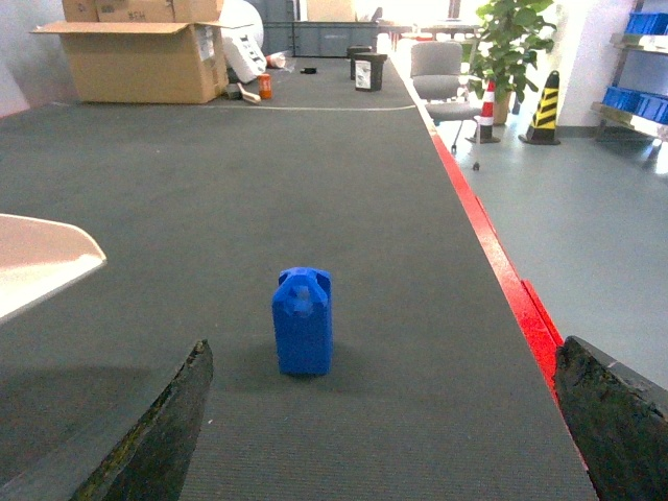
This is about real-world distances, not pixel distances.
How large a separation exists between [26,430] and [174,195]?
1.643ft

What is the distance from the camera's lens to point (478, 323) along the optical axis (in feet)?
1.453

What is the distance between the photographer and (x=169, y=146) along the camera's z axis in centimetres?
101.1

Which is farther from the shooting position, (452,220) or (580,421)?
(452,220)

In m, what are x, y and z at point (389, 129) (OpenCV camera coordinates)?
(0.131, -0.354, 1.139)

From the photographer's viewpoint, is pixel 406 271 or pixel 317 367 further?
pixel 406 271

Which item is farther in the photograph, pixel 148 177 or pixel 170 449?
pixel 148 177

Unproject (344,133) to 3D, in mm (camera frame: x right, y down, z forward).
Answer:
(8, -339, 1119)

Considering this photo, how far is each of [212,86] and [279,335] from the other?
1.397m

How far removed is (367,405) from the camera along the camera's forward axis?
350 mm

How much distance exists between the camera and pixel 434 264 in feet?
1.806

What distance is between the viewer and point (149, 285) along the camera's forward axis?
506 millimetres

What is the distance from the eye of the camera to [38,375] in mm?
380

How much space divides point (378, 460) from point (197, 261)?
361mm

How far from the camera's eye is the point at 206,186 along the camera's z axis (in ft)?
2.610

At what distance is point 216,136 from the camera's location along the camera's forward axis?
1095 mm

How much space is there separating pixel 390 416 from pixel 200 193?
0.577m

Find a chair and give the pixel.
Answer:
[438, 73]
